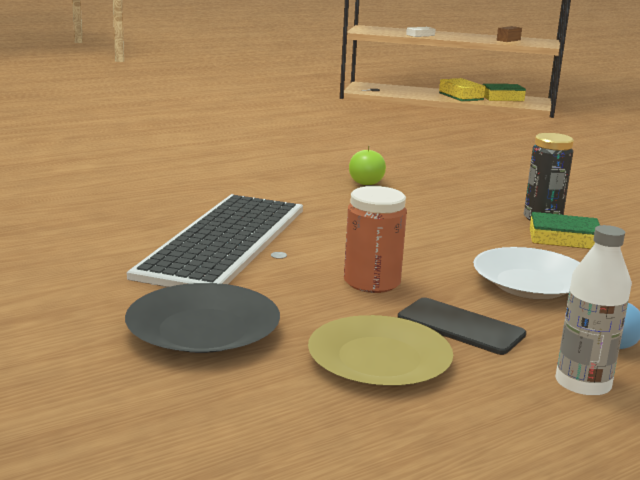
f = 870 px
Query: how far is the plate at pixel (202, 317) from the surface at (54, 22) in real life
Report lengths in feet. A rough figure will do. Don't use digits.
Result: Nine feet
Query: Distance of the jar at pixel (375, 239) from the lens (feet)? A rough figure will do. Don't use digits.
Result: Four feet
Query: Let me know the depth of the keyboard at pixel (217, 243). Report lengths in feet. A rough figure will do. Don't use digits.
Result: Four feet
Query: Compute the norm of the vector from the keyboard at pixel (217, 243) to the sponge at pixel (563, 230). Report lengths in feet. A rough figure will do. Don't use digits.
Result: Two feet
